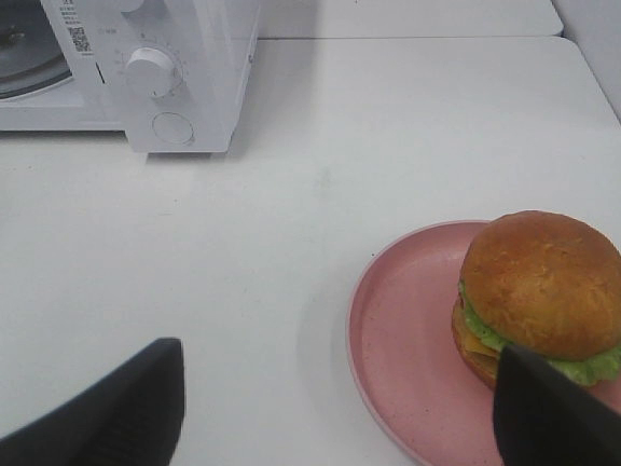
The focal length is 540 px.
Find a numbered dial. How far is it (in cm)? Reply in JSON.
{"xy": [152, 72], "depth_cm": 43.1}
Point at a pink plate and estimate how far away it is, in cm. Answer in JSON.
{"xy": [425, 398], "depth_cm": 36.2}
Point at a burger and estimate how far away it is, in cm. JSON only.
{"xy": [544, 283], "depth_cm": 31.1}
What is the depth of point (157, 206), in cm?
49.1
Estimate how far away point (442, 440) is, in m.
0.343
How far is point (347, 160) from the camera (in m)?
0.528
